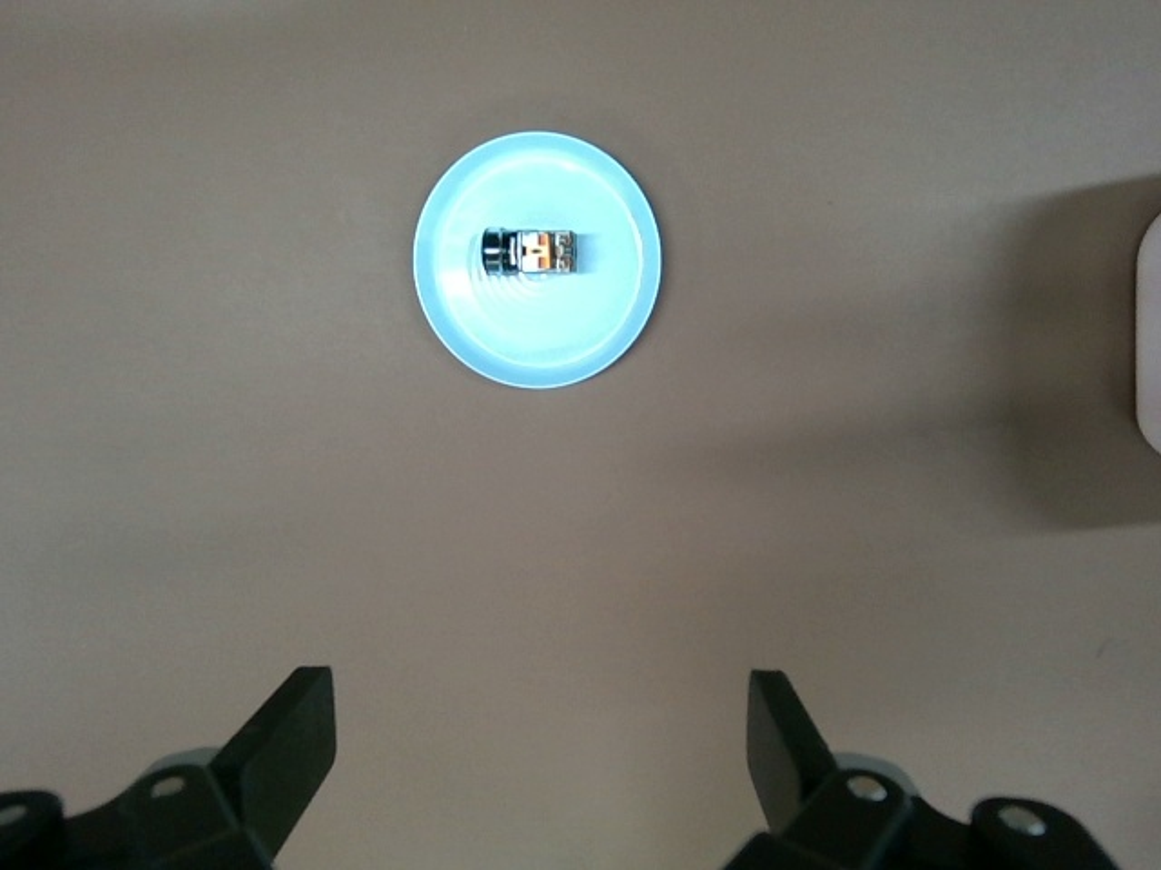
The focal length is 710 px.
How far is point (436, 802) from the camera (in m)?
0.643
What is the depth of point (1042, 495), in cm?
54.5
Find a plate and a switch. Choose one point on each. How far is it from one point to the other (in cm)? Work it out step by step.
Plate: at (537, 341), depth ≈ 54.5 cm
Switch: at (530, 252), depth ≈ 50.5 cm
Offset across the image ≈ 5.8 cm
Depth offset = 54.5 - 50.5 = 4.0 cm
Distance = √(offset across the image² + depth offset²) = √(5.8² + 4.0²) = 7.0 cm
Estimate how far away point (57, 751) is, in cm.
66.3
